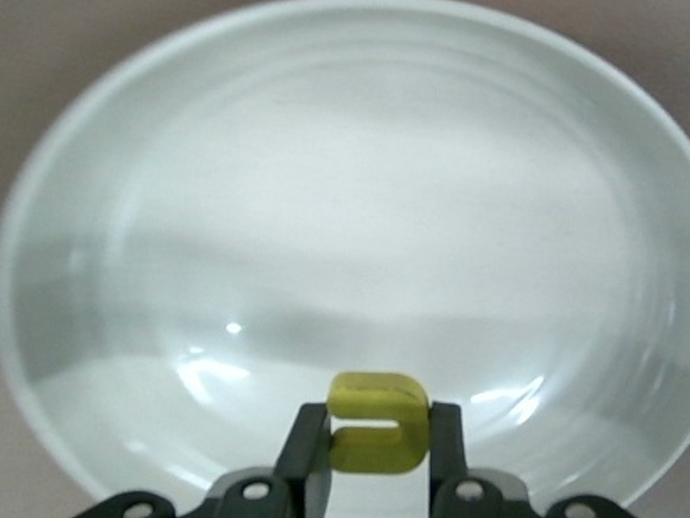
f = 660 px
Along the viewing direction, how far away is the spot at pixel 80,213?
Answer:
About 6.9 in.
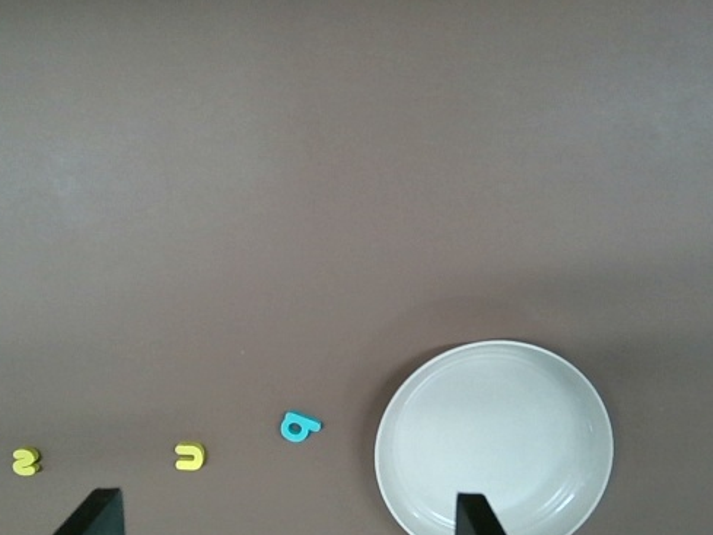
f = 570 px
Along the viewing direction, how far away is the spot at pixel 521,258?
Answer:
About 18.6 in.
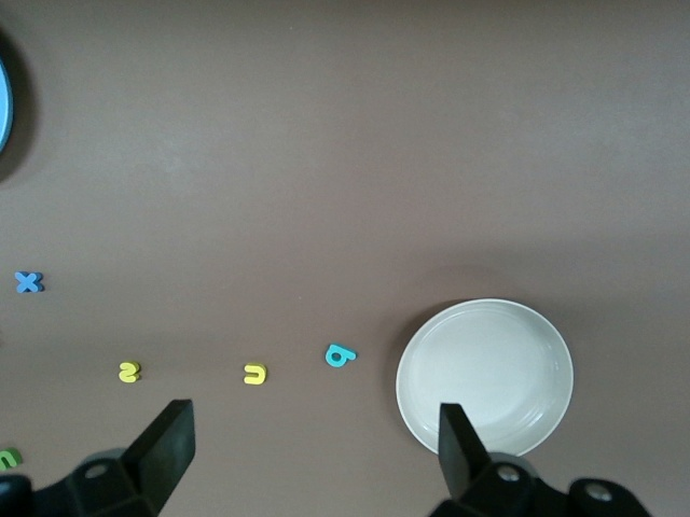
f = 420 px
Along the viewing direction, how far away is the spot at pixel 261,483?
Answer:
About 20.2 in.
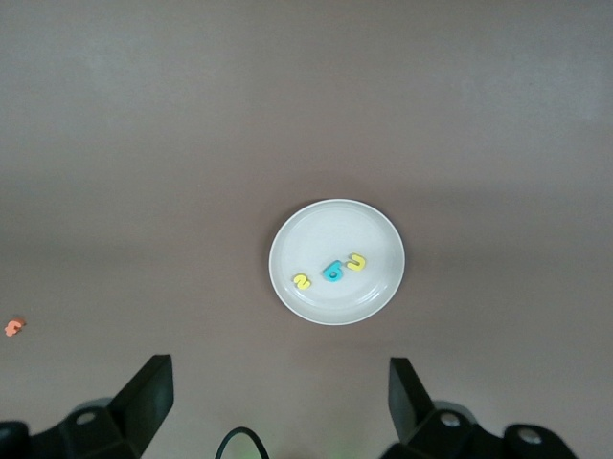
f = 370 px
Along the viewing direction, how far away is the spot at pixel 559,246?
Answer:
About 22.1 in.
